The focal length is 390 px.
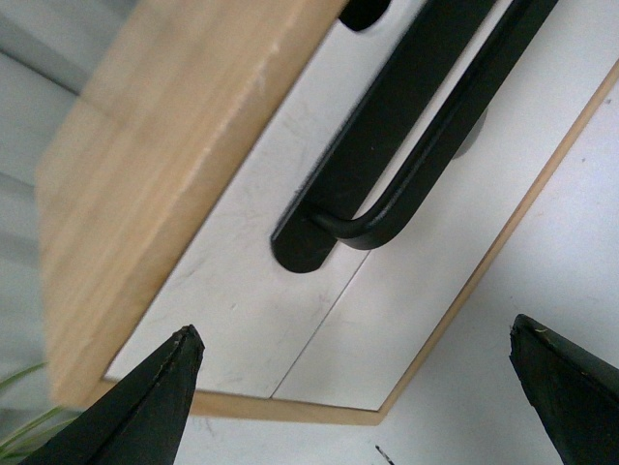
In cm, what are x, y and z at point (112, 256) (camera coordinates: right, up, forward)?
(-6.8, -0.6, 13.4)

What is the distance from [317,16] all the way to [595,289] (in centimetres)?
21.2

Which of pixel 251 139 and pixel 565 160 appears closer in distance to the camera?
pixel 251 139

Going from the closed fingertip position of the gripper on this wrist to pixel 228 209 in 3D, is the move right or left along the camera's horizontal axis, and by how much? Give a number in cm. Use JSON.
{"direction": "left", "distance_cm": 3.6}

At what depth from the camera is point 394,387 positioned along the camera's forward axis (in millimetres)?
259

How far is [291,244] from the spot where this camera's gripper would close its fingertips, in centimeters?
5.2

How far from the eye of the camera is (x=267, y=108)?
0.123m

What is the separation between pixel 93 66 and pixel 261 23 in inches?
11.55

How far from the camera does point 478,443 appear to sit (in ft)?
0.735

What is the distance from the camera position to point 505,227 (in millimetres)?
255

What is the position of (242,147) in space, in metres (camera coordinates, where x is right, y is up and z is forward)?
(-0.021, 0.029, 0.123)

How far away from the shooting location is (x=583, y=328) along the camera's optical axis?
0.214 metres

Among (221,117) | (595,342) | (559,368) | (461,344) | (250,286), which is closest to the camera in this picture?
(559,368)

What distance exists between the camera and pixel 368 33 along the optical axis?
0.134 metres

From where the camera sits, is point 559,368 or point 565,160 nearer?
point 559,368

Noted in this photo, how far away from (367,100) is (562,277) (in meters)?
0.178

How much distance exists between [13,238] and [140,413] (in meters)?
0.405

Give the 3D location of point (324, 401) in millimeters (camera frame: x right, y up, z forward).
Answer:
(8, -91, 214)

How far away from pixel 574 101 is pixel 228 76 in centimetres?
22.5

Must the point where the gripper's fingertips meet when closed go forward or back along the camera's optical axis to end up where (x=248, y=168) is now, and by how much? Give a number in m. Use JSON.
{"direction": "forward", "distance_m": 0.026}

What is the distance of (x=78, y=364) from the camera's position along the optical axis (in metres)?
0.123

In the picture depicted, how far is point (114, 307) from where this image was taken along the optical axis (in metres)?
0.122

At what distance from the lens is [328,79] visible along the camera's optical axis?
13.2 cm

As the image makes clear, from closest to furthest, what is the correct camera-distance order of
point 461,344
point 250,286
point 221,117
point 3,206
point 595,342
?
point 221,117, point 250,286, point 595,342, point 461,344, point 3,206

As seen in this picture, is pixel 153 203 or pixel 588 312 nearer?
pixel 153 203

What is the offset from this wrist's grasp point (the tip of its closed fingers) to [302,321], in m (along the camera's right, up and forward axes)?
(-0.012, -0.016, 0.072)

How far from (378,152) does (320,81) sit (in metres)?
0.034
